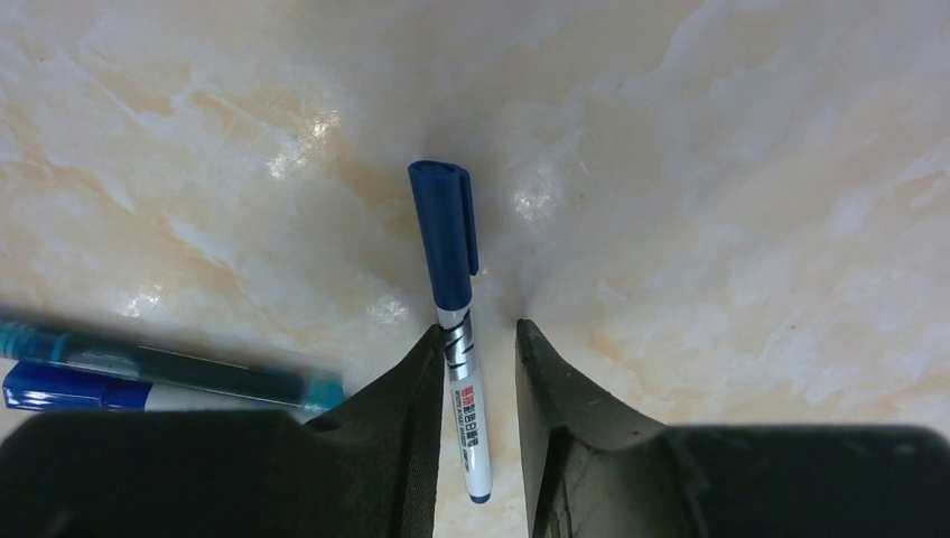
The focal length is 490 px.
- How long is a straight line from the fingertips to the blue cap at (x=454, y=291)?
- 21 mm
